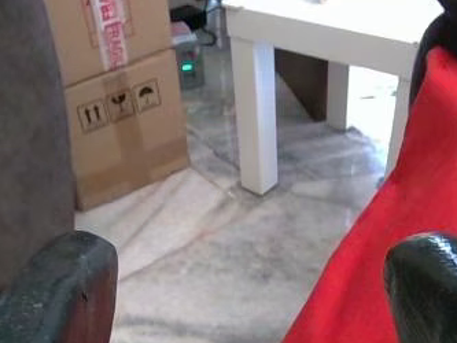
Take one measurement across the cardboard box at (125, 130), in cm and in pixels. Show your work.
Real size ≈ 21.6 cm
Edge pixels: (116, 70), (135, 188)
Size in pixels = √((135 − 116)² + (188 − 70)²) = 120 px
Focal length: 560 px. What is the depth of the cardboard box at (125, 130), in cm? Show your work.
Depth = focal length × real size / size in pixels = 560 × 21.6 / 120 = 100.8 cm
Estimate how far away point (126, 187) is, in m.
1.008
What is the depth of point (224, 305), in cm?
80.3
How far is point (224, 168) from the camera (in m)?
1.053
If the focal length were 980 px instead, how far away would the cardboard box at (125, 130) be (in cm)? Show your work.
Depth = focal length × real size / size in pixels = 980 × 21.6 / 120 = 176.4 cm
